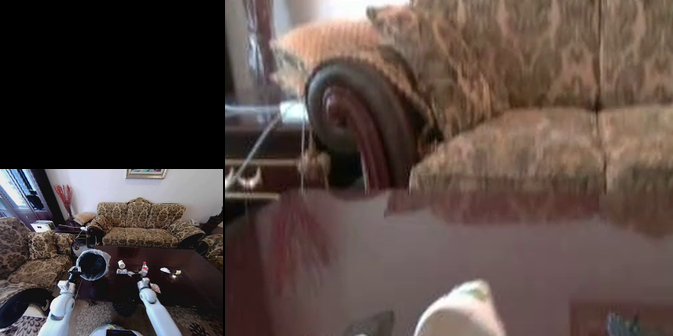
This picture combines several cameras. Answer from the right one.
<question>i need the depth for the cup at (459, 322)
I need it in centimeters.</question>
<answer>32.1 centimeters</answer>
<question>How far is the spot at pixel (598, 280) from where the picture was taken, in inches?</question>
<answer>21.0 inches</answer>
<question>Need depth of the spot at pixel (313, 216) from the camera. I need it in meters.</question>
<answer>0.782 meters</answer>
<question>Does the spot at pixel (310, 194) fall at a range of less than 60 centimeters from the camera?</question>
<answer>no</answer>
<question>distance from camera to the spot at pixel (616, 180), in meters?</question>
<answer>1.097 meters</answer>
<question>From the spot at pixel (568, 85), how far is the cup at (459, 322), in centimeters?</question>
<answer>146.6 centimeters</answer>
